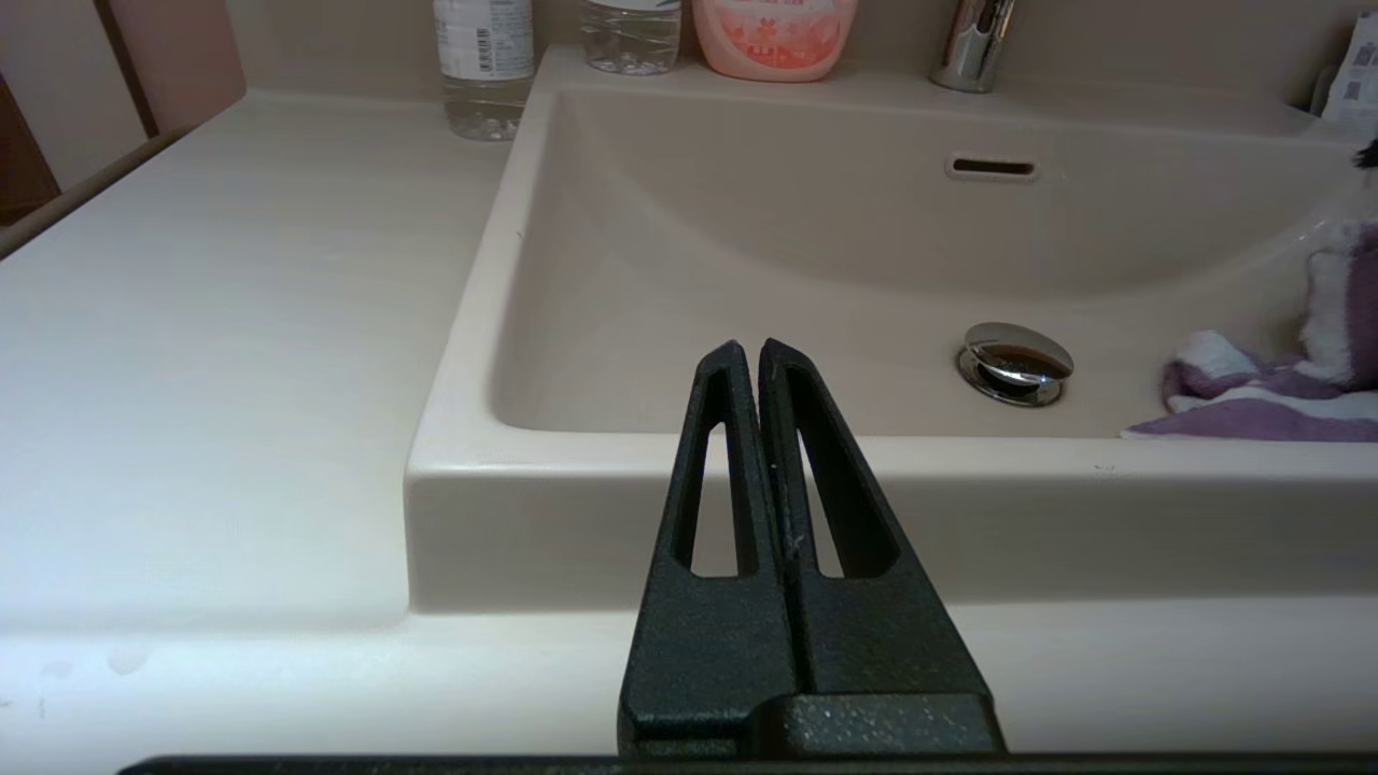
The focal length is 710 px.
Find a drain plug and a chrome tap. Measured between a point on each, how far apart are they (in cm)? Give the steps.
Drain plug: at (1016, 367), depth ≈ 41.4 cm
Chrome tap: at (964, 73), depth ≈ 48.7 cm
Gap across the image ≈ 20.8 cm
Depth gap = 48.7 - 41.4 = 7.3 cm
Straight-line distance = √(gap across the image² + depth gap²) = √(20.8² + 7.3²) = 22.0 cm
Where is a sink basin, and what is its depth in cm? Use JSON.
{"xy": [854, 213], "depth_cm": 46.7}
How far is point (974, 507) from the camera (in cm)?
18.6
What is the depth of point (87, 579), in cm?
20.4
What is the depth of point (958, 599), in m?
0.21
